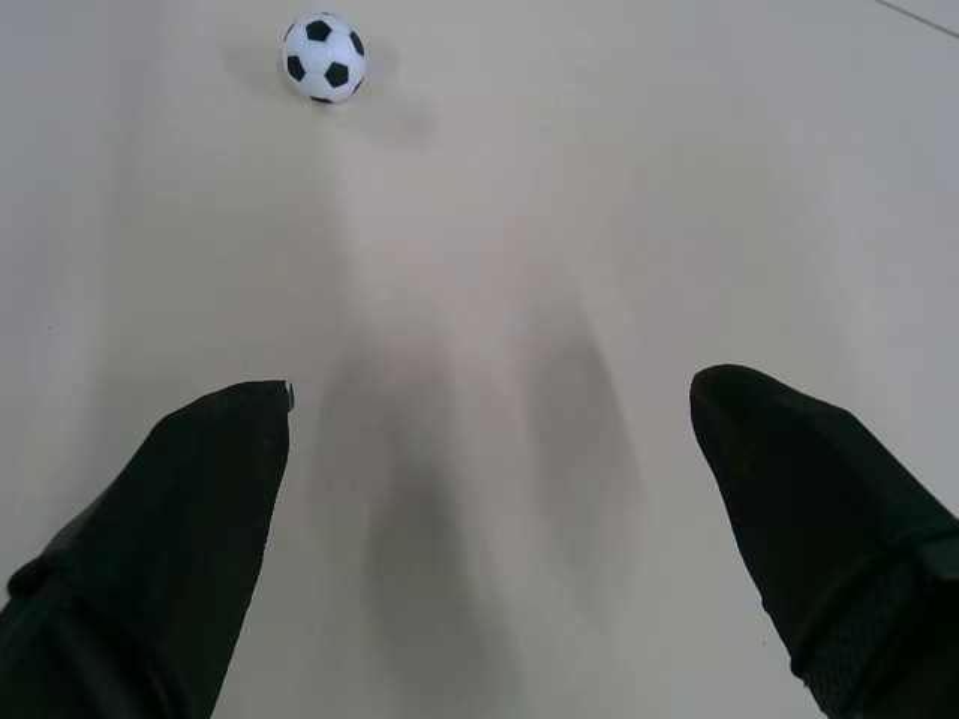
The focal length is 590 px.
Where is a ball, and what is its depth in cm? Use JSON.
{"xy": [322, 59], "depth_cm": 15.0}
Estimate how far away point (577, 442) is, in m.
0.13
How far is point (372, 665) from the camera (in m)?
0.10
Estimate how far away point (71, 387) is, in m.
0.12
